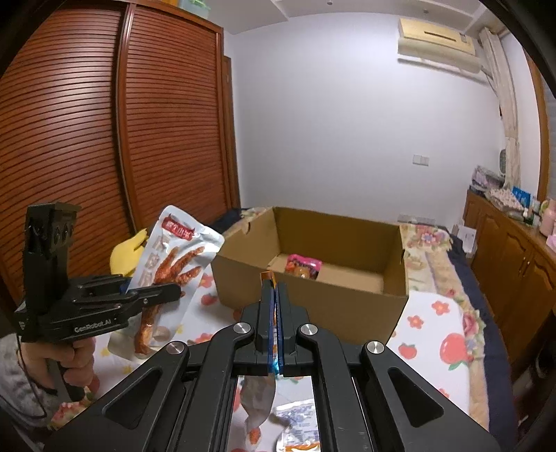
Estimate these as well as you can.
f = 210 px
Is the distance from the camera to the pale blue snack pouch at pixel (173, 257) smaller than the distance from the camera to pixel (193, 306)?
yes
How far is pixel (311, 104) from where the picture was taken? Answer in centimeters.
177.8 cm
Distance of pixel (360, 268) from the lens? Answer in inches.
18.2 in
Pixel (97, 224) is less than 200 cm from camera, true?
yes
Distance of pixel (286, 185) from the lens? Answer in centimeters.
224.5 cm
